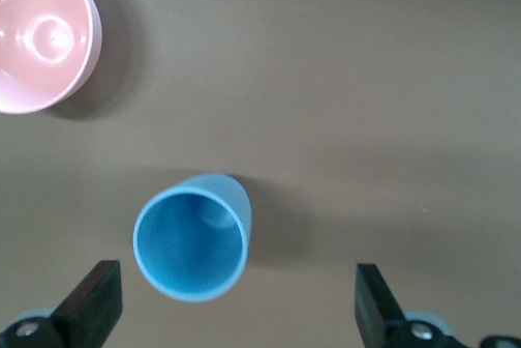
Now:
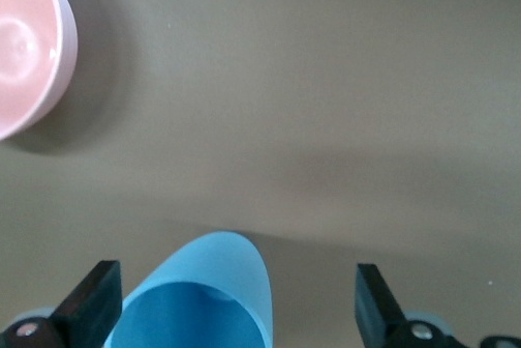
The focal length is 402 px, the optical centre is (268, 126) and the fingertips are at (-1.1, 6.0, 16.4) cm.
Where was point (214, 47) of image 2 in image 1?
[205, 33]
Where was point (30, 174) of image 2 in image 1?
[66, 134]
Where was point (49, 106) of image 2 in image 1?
[81, 83]
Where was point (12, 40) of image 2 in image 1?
[52, 33]
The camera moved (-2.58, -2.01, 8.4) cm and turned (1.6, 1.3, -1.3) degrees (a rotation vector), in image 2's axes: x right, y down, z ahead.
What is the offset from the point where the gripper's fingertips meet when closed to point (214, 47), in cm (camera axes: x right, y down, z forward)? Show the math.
Same point in image 1: (205, 33)
Lens distortion: small
With the camera's turn undone = (205, 33) rotated by (-1.6, -1.3, 1.3) degrees = (198, 43)
Disparity in x = 198 - 214 = -16 px
Pixels from centre = 198 - 268 = -70 px
Depth = (focal length · move right - pixels from centre · move ahead) / disparity = (402 · (-2.58) - (-70) · 8.4) / (-16) = (-1037.16 - (-588)) / (-16) = -449.16 / (-16) = 28.1 cm
Right of the camera = (x - centre x) · depth / focal length = (214 - 268) · 28.1 / 402 = -3.8 cm
Down from the camera = (y - centre y) · depth / focal length = (47 - 126) · 28.1 / 402 = -5.5 cm
Offset = (right, down, depth) - fingertips = (-3.8, -5.5, 28.1) - (-1.1, 6.0, 16.4) = (-2.7, -11.5, 11.7) cm
Would the fingertips close on that exact spot? no
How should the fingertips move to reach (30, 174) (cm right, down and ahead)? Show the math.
Same point in image 1: (66, 134)
Lens distortion: small
With the camera's turn undone = (66, 134) rotated by (-1.6, -1.3, 1.3) degrees = (54, 141)
Disparity in y = 141 - 174 = -33 px
Pixels from centre = 141 - 126 = 15 px
Depth = (focal length · move down - pixels from centre · move ahead) / disparity = (402 · (-2.01) - 15 · 8.4) / (-33) = (-808.02 - 126) / (-33) = -934.02 / (-33) = 28.3 cm
Right of the camera = (x - centre x) · depth / focal length = (30 - 268) · 28.3 / 402 = -16.8 cm
Down from the camera = (y - centre y) · depth / focal length = (174 - 126) · 28.3 / 402 = 3.4 cm
Offset = (right, down, depth) - fingertips = (-16.8, 3.4, 28.3) - (-1.1, 6.0, 16.4) = (-15.7, -2.6, 11.9) cm
Would the fingertips close on that exact spot? no
